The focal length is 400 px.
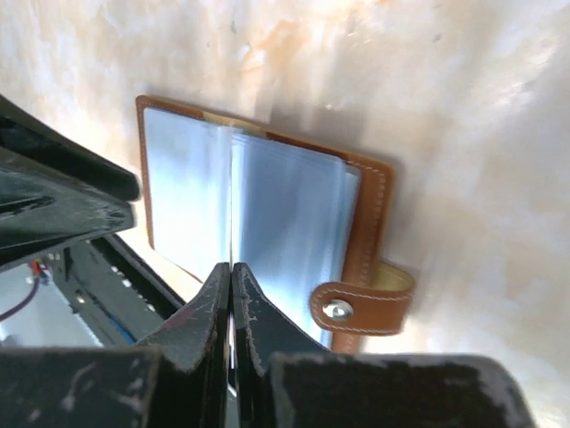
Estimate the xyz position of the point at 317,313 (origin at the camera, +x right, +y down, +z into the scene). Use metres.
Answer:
(0.011, 0.037, 0.149)

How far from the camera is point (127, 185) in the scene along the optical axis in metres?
0.187

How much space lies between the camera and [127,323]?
13.34 inches

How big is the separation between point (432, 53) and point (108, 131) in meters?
0.218

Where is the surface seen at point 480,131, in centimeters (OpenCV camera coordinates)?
(5.9, -2.5, 12.7)

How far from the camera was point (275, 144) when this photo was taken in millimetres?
167

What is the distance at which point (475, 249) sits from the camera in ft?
0.454

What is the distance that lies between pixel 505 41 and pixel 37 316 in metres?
0.614

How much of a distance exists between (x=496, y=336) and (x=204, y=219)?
14.1 cm

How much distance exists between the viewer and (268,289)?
0.194m

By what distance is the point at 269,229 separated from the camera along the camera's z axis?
0.597 ft

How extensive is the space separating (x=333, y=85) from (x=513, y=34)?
5.8 cm

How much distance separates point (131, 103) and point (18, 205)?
0.108 meters

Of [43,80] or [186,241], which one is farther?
[43,80]

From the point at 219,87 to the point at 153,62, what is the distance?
53 millimetres

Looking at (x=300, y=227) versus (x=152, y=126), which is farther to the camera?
(x=152, y=126)

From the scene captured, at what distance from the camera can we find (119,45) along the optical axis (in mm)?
228

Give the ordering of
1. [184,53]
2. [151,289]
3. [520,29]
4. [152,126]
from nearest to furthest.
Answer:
[520,29]
[184,53]
[152,126]
[151,289]

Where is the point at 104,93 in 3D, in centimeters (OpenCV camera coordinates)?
(-12.0, -8.0, 25.5)

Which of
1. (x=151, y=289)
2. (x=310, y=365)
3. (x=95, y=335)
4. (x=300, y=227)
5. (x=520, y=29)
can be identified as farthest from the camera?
(x=95, y=335)

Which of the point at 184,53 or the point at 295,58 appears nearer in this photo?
the point at 295,58

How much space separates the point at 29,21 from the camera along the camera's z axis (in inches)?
11.53

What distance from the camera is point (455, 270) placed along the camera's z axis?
14.5 centimetres
